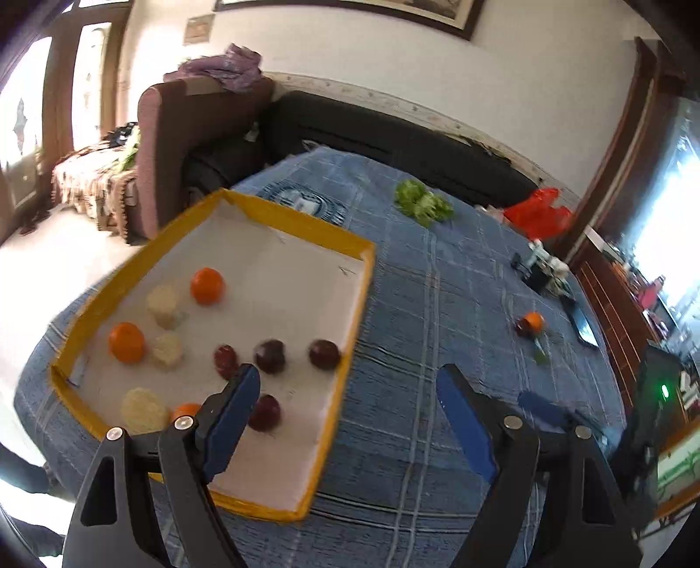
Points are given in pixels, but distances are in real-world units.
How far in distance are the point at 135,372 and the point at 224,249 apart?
18.0cm

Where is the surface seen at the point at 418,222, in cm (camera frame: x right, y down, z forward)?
(13.5, -13.9, 50.0)

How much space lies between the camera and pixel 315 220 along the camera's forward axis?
33.5 cm

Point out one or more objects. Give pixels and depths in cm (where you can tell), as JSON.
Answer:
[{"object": "phone", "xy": [583, 325]}, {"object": "yellow-rimmed tray", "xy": [306, 231], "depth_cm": 34.6}, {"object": "dark sofa", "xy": [393, 140], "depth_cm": 134.0}]

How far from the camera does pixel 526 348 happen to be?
1.122 feet

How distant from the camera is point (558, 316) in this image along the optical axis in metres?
0.426

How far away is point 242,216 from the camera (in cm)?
33.9

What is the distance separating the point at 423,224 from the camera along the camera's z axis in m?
0.502

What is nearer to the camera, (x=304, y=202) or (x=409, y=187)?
(x=304, y=202)

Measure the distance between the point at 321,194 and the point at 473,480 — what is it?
49.7 centimetres

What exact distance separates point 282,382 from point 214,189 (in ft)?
4.041

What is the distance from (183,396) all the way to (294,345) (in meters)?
0.113

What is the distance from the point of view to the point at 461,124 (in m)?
1.343

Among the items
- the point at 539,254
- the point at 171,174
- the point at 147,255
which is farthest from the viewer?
the point at 171,174

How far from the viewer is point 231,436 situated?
0.075 metres

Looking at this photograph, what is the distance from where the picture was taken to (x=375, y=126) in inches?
52.27

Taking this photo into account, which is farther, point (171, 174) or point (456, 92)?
point (456, 92)

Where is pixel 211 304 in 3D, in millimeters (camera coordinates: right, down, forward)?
(-134, 10, 239)
